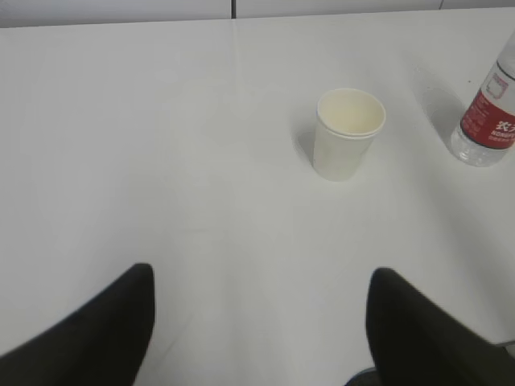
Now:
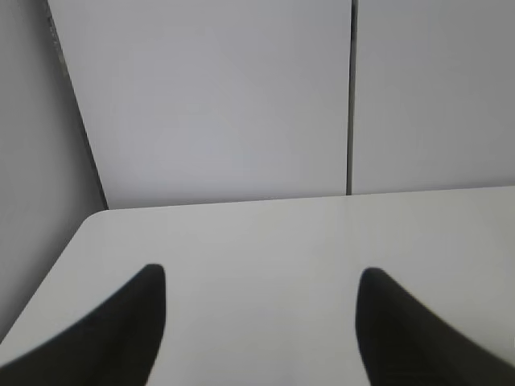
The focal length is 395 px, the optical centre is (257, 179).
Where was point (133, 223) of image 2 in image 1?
[39, 35]
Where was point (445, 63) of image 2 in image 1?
out of view
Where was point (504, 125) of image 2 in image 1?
out of view
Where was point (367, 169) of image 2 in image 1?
out of view
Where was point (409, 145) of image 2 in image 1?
out of view
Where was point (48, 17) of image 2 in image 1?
out of view
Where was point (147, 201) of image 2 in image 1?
[50, 15]
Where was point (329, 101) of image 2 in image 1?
out of view
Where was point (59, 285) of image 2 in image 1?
out of view
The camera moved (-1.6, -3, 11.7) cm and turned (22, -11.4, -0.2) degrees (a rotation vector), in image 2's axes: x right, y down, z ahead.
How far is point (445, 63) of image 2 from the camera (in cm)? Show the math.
Same point in image 1: out of view, so can't triangulate
Depth by eye ≈ 54.3 cm
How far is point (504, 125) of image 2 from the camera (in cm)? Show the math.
Same point in image 1: out of view, so can't triangulate
Depth by eye ≈ 58.4 cm
